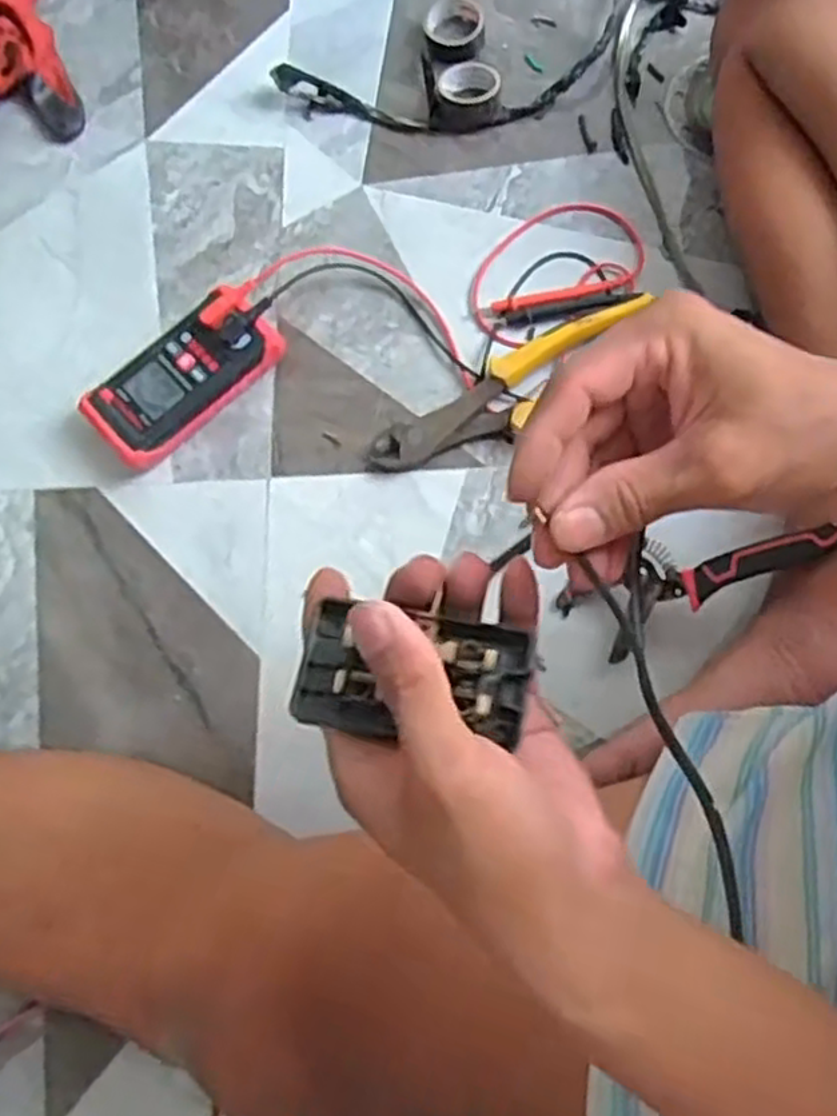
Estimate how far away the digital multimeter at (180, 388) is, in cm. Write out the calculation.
Edges: (99, 435), (264, 301)
Actual size ≈ 13.4 cm
Size in pixels = √((264 - 99)² + (435 - 301)²) = 213 px
Focal length ≈ 890 px
Depth = focal length · actual size / size in pixels = 890 · 13.4 / 213 = 56.0 cm
